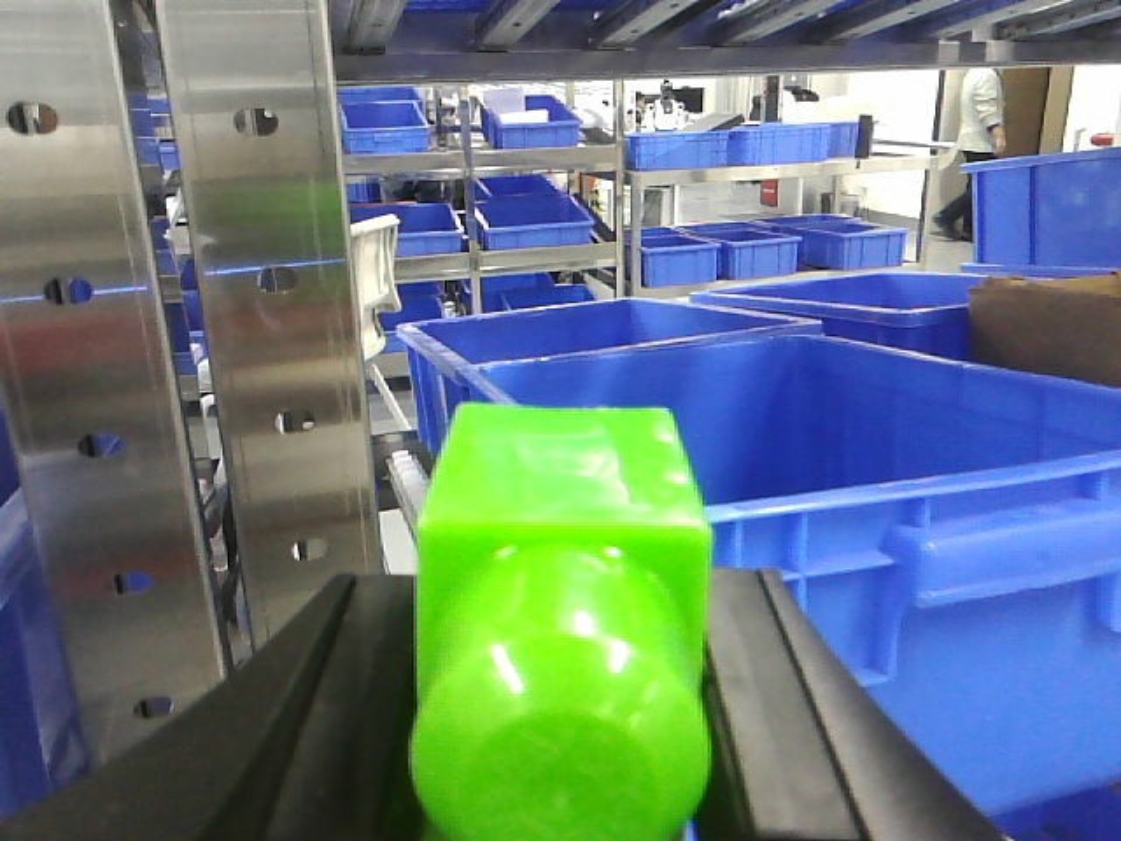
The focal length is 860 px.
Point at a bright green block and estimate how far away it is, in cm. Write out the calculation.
Location: (566, 538)
Opposite edges: (418, 621), (704, 624)
Size in the image = √((704 - 418)² + (624 - 621)²) = 286 px
True size ≈ 2.9 cm
Depth = focal length × true size / size in the image = 860 × 2.9 / 286 = 8.7 cm
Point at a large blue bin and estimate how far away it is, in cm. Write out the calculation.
Location: (1044, 209)
Opposite edges: (1042, 156), (1052, 265)
Size in the image = √((1052 - 1042)² + (265 - 156)²) = 109 px
True size ≈ 14.0 cm
Depth = focal length × true size / size in the image = 860 × 14.0 / 109 = 110.5 cm
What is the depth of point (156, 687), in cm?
28.5
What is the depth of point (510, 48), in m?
1.018
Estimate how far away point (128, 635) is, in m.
0.278
